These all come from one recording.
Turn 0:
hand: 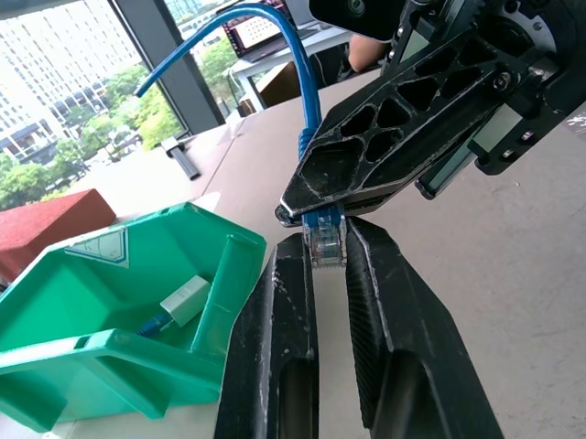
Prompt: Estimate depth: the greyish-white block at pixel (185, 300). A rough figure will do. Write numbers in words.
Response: Two hundred seventy-one millimetres

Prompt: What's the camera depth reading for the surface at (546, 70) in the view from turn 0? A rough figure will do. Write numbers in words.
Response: Ninety-three millimetres

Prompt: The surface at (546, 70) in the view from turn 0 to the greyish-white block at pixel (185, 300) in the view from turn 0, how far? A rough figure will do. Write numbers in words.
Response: Two hundred fifty-two millimetres

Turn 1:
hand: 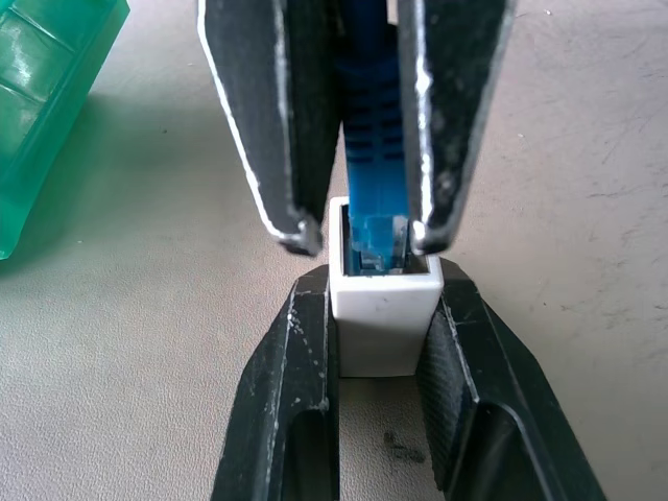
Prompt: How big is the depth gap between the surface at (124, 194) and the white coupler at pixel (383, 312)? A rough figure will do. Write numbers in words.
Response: Fifty-eight millimetres

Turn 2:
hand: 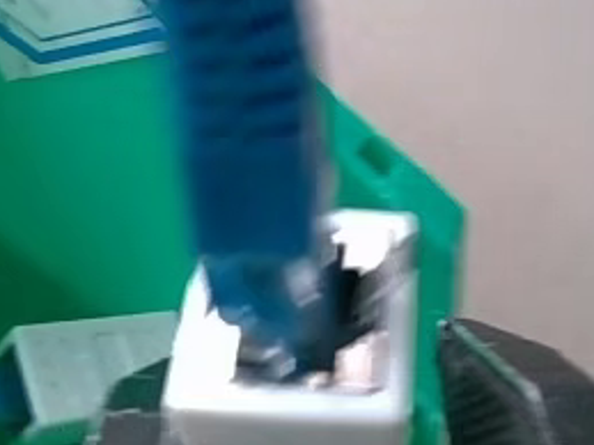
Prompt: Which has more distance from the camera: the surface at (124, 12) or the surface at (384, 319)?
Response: The surface at (124, 12)

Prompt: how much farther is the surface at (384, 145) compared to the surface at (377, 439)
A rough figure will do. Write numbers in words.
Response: Eighty-four millimetres

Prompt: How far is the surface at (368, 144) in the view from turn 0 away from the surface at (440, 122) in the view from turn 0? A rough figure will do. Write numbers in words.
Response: Twenty-one millimetres

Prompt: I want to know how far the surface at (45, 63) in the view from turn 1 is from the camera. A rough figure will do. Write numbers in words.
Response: One hundred eighteen millimetres

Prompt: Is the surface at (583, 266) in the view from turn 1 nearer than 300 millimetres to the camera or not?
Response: Yes

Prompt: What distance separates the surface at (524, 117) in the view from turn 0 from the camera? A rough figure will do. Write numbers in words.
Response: Ninety-nine millimetres

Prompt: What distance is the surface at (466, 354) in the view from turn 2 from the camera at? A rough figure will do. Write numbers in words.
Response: Ninety millimetres

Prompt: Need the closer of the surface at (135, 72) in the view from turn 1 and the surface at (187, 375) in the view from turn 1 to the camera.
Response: The surface at (187, 375) in the view from turn 1

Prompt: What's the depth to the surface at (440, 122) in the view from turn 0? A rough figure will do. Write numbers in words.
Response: Ninety-four millimetres

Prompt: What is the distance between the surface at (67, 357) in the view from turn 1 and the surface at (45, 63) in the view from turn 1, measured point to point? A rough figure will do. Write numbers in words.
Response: Eighty-five millimetres

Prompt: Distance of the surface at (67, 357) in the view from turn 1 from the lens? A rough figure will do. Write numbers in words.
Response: Ninety-six millimetres

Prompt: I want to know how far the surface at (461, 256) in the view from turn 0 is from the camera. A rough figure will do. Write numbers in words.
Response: Two hundred twenty-seven millimetres

